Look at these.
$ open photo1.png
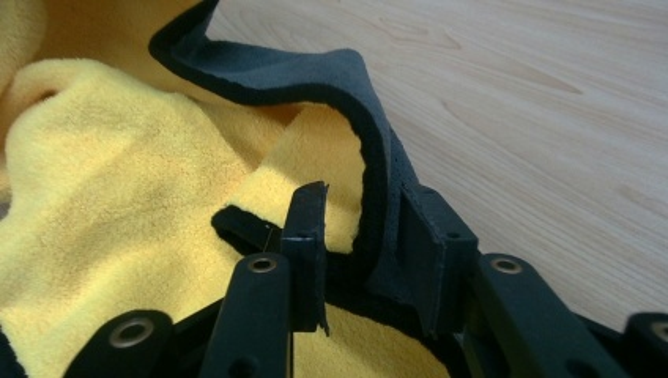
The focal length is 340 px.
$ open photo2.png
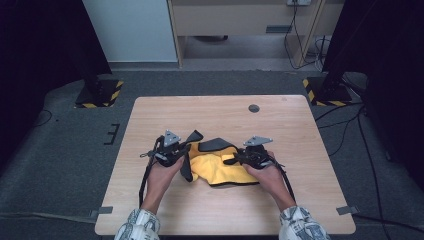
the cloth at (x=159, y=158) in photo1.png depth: 13.8 centimeters
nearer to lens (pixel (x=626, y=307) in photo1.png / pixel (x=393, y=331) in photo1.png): pixel (x=393, y=331) in photo1.png
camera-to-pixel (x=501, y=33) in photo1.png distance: 21.9 centimeters
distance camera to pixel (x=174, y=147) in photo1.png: 14.2 centimeters
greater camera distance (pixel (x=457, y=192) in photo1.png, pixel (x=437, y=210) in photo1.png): pixel (x=457, y=192) in photo1.png
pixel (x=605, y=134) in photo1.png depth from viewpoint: 16.9 centimeters
